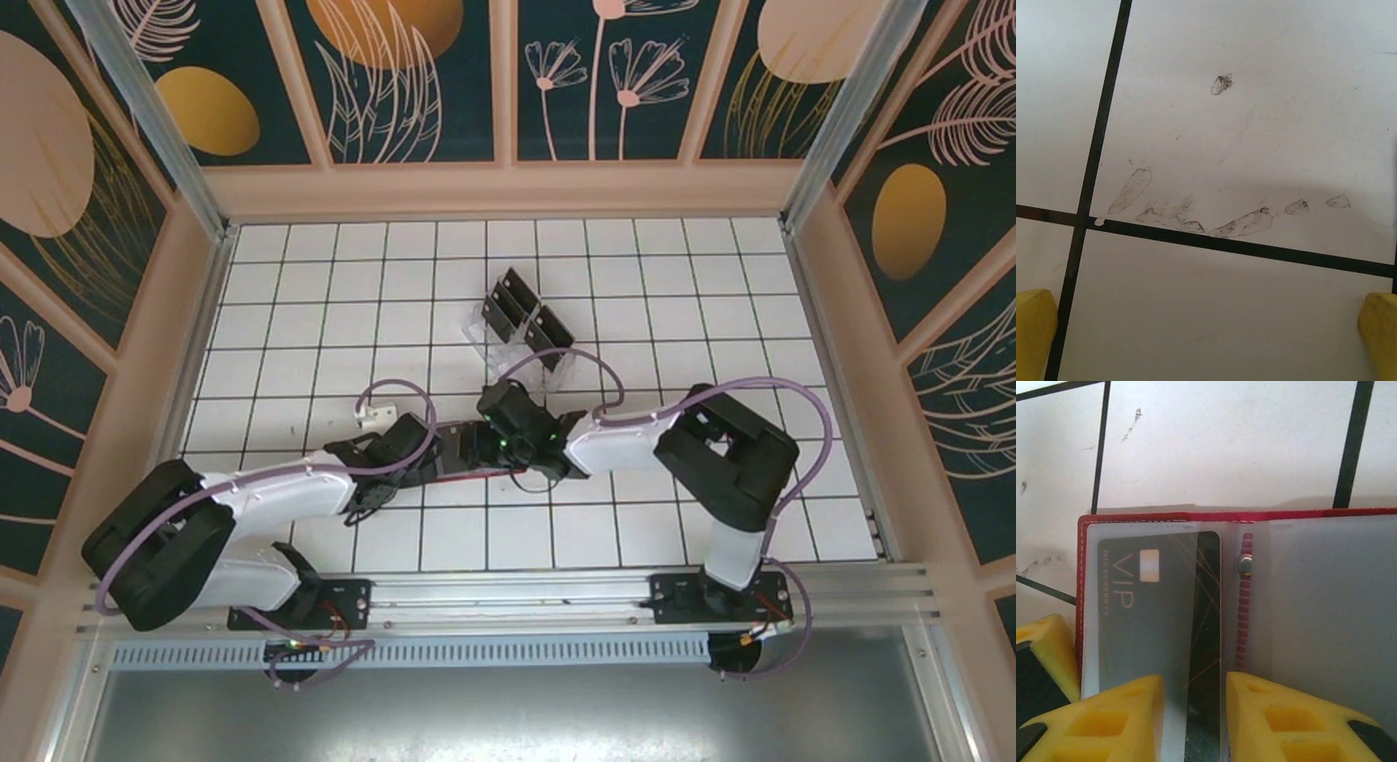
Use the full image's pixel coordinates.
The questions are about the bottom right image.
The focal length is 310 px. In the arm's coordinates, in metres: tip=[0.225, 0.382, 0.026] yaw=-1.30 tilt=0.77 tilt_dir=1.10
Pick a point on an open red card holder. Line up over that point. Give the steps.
Open red card holder: pixel (1346, 611)
Where the gripper would land: (1205, 685)
Error right in the picture ≈ 0.040 m
Error up in the picture ≈ 0.024 m
Picture right, in the arm's axes = (cos(yaw), sin(yaw)) = (cos(-1.30), sin(-1.30)) = (0.267, -0.964)
Picture up, in the arm's axes = (-sin(yaw), cos(yaw)) = (0.964, 0.267)
Move = error right * picture right + error up * picture up = 0.040 * (0.267, -0.964) + 0.024 * (0.964, 0.267) = (0.034, -0.032) m
New position = tip + move = (0.225, 0.382) + (0.034, -0.032) = (0.259, 0.350) m
Length of the move = sqrt(0.034^2 + (-0.032)^2) = 0.047 m
Lined up already (within 0.02 m)? 0.047 >= 0.02, so no
